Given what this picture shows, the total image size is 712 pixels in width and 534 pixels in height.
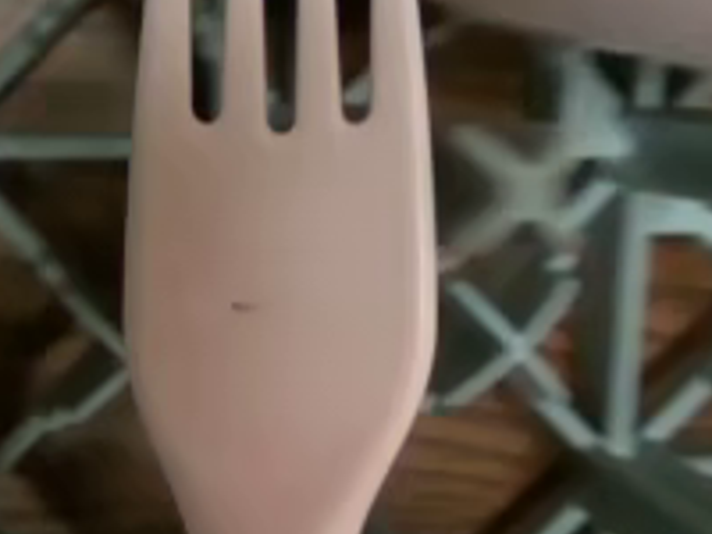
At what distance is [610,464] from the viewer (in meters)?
0.183

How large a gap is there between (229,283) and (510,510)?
0.384 ft

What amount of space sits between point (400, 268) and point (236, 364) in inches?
0.63

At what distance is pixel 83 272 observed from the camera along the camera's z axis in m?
0.164

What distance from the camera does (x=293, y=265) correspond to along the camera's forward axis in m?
0.097

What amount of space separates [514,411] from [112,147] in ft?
0.268

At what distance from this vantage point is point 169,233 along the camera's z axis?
0.319 ft

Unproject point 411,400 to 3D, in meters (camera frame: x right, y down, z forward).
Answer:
(0.004, 0.011, 0.097)

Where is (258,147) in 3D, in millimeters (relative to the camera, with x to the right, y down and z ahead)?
(-9, -10, 99)

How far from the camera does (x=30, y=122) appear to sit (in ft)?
0.529

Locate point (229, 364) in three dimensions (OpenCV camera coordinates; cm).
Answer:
(-1.1, 0.8, 9.5)

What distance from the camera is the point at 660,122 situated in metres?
0.170

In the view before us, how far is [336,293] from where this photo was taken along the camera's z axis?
0.318 feet

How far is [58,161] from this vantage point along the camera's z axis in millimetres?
161

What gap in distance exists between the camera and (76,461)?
0.573 ft
